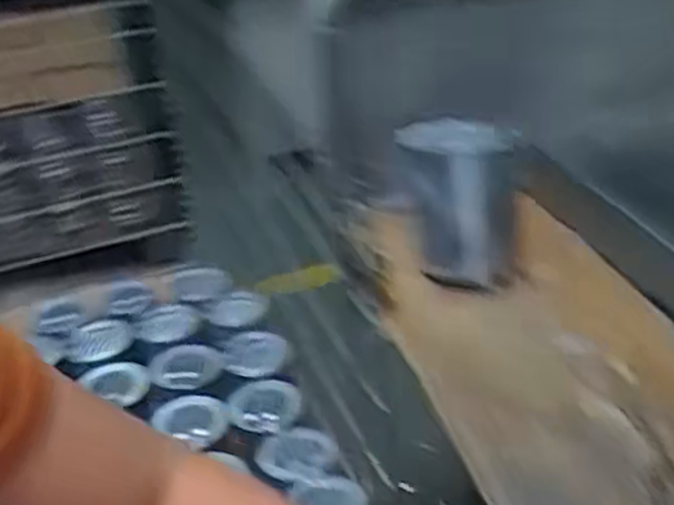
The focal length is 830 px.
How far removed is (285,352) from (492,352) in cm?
47.0

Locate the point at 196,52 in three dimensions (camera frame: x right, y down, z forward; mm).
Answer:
(-200, -286, 1182)

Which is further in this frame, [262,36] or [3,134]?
[3,134]

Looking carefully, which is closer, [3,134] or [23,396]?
[23,396]

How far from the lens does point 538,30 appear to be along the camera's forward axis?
74.1 cm

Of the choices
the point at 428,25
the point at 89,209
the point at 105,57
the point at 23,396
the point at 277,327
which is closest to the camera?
the point at 23,396

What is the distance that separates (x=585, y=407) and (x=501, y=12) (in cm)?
34.0

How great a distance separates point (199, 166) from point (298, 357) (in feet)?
2.349

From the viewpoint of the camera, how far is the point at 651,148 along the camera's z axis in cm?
97.7

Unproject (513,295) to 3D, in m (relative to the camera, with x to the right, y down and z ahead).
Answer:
(0.147, 0.036, 0.693)

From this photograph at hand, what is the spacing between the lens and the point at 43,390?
35.4 centimetres

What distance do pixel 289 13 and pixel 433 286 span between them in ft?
1.194

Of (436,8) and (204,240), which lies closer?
(436,8)

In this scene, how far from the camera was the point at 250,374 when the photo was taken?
1.055 metres

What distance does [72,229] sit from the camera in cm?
195.5

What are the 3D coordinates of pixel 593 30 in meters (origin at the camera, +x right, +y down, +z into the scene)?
(0.230, -0.200, 0.747)

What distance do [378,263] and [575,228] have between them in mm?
211

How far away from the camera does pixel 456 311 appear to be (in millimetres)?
689

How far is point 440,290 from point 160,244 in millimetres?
1224

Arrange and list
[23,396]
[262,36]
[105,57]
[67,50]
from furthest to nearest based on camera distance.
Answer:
[105,57] → [67,50] → [262,36] → [23,396]

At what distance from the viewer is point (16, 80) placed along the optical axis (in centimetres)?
153.4

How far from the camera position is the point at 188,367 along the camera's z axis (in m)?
1.069

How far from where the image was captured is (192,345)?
1.091 meters
